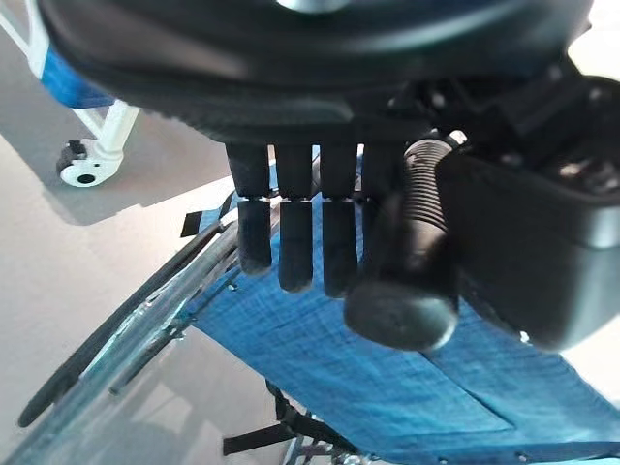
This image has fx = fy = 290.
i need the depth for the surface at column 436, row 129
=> 75 mm
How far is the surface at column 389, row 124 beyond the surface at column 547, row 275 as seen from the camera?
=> 22 mm
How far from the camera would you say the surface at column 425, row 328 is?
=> 70 mm
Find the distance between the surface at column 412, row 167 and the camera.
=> 105 mm
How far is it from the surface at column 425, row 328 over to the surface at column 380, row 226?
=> 30 mm
